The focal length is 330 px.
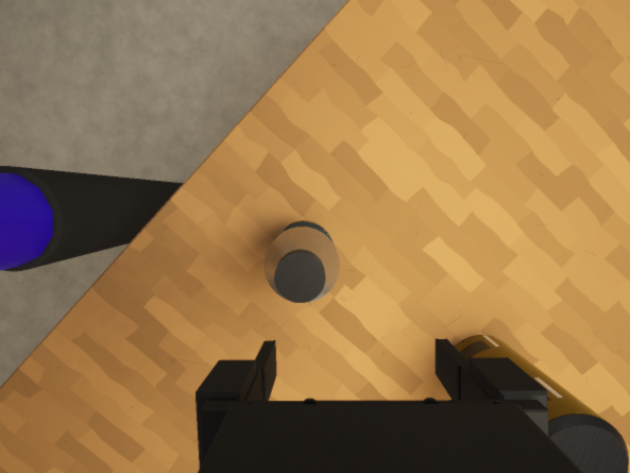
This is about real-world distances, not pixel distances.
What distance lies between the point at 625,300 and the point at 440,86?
264mm

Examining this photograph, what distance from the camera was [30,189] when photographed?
0.877 feet

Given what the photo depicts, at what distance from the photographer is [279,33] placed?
1.138 meters

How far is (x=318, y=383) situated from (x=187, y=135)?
1090mm

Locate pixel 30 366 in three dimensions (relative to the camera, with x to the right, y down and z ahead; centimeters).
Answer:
(-26.8, 12.2, 31.7)

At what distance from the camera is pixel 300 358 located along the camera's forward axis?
1.042ft

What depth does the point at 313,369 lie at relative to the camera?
1.046ft

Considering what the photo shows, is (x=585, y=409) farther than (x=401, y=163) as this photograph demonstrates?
No

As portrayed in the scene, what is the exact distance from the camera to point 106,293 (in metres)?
0.309

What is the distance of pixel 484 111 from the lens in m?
0.291

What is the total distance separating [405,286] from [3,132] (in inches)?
59.77

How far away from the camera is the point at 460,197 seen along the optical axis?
0.300 metres

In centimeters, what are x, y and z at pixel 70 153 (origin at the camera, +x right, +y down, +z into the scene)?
(-86.6, -29.4, 118.4)

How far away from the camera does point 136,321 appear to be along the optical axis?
0.312 m

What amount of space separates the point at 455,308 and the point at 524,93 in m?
0.201

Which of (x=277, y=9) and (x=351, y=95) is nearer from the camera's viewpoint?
(x=351, y=95)

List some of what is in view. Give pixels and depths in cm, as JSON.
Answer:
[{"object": "bottle", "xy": [301, 264], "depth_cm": 19.4}]
